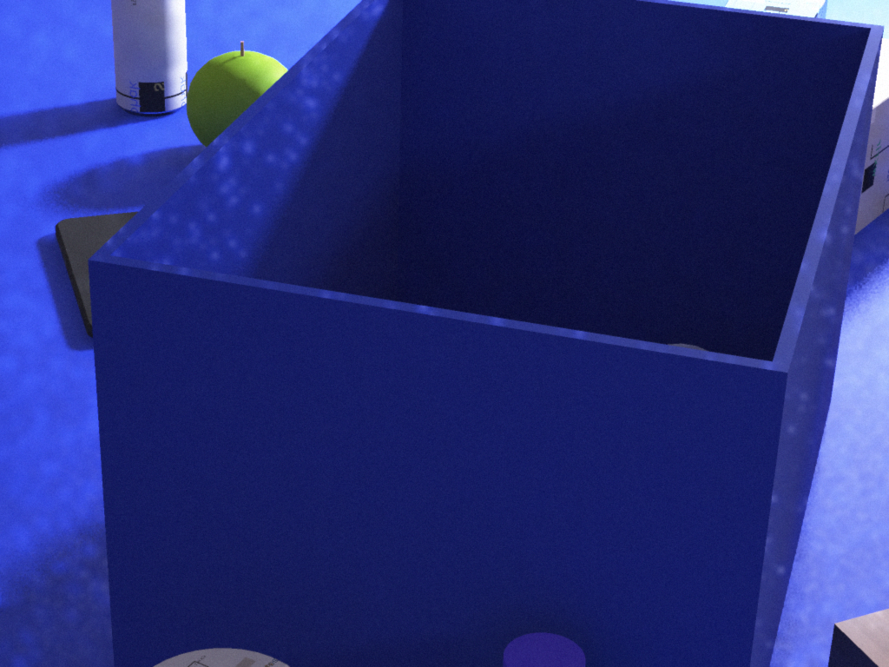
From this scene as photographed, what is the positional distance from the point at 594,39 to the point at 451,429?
376 mm

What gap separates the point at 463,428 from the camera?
705mm

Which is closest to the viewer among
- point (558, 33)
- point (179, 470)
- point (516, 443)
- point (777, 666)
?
point (516, 443)

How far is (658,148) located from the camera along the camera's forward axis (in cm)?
103.9

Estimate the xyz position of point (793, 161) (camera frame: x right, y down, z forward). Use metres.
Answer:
(0.184, -0.091, 1.021)

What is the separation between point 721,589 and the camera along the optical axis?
70.5 cm

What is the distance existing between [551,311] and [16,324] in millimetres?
315

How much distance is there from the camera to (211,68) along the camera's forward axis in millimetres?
1329

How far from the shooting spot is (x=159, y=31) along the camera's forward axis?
1.394 metres

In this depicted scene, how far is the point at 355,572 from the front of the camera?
29.50 inches

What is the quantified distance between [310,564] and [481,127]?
0.377 m

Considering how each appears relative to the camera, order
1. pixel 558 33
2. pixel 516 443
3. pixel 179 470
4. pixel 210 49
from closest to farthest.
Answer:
pixel 516 443 → pixel 179 470 → pixel 558 33 → pixel 210 49

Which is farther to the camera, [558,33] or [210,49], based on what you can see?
[210,49]

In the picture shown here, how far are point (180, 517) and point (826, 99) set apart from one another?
1.413 ft

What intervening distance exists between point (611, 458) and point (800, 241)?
38.3 cm

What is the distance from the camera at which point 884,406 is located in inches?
42.57

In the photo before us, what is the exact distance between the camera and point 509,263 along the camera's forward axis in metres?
1.096

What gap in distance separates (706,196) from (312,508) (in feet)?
1.263

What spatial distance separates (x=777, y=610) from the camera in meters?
0.860

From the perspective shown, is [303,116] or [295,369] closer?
[295,369]

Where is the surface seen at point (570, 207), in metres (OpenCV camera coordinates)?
(0.070, -0.070, 1.069)

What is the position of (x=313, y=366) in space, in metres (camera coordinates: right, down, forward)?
(-0.048, 0.012, 0.712)

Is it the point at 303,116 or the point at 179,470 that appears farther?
the point at 303,116
